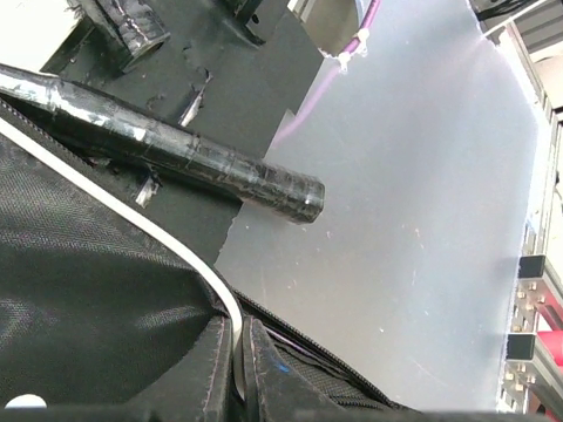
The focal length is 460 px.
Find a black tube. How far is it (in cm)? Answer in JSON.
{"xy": [88, 120], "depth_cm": 19.6}
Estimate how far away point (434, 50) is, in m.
0.458
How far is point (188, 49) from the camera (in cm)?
26.0
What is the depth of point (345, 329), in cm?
32.6
